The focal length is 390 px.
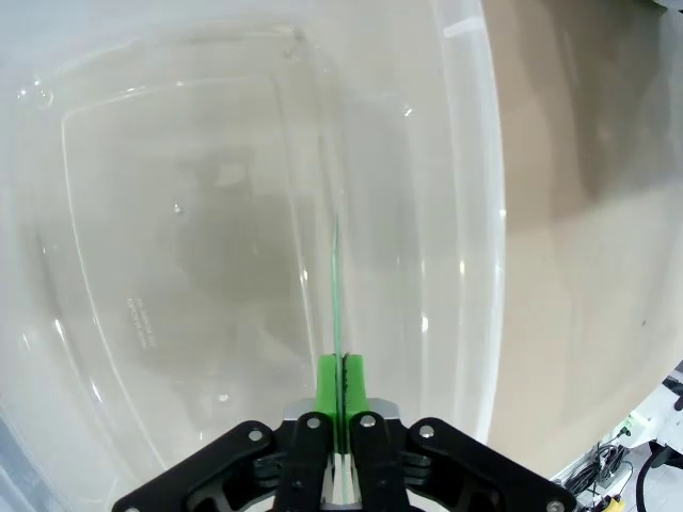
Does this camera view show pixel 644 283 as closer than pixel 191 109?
No

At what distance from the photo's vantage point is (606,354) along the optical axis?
0.35m

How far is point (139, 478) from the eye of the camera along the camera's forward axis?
0.20 meters

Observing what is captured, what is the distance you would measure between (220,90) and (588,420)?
0.51 m

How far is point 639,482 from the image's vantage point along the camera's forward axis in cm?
63.1

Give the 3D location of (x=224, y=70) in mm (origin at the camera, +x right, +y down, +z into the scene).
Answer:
(-57, -93, 167)

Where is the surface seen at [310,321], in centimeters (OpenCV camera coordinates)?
(-1.8, 3.4, 21.6)

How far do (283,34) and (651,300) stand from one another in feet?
1.60

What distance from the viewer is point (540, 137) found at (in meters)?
0.24

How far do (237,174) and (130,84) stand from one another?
7.2 cm

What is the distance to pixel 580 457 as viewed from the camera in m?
0.41

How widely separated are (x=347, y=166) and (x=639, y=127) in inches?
12.48

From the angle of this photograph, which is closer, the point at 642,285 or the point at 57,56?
the point at 57,56

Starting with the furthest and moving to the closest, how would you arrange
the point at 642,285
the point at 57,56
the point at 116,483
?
the point at 642,285, the point at 116,483, the point at 57,56

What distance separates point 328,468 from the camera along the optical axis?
0.288 ft

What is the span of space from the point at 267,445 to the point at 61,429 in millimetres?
183

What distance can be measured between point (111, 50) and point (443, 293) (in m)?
0.24

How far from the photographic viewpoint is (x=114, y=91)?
15.1cm

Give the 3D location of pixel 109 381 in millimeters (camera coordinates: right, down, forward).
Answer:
(-133, 69, 185)

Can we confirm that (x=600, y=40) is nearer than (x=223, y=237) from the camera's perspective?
No

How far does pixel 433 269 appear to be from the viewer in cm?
23.6

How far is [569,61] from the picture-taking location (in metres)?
0.23

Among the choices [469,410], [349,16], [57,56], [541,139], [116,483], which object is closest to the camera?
[57,56]
